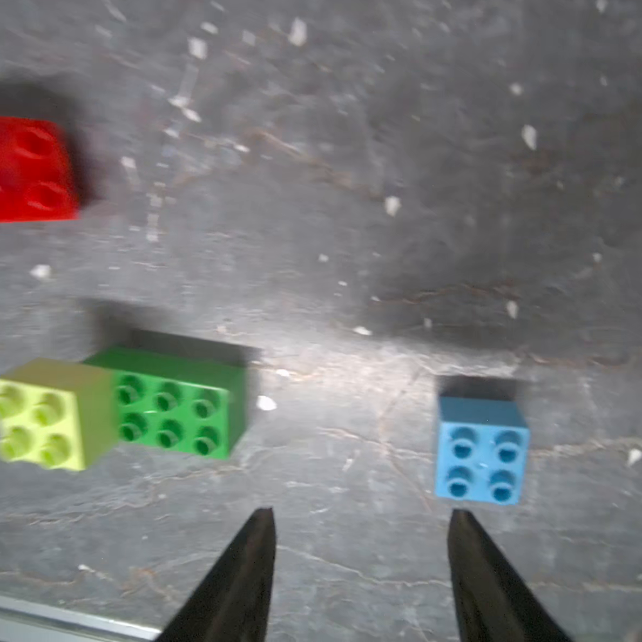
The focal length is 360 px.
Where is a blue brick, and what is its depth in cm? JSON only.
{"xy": [484, 433], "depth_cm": 13.5}
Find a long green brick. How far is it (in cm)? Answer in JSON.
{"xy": [178, 400], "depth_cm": 14.6}
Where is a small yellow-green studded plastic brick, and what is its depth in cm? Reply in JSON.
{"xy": [48, 404], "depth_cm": 13.2}
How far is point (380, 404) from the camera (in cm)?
15.8
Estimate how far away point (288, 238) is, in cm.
14.3
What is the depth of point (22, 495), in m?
0.20
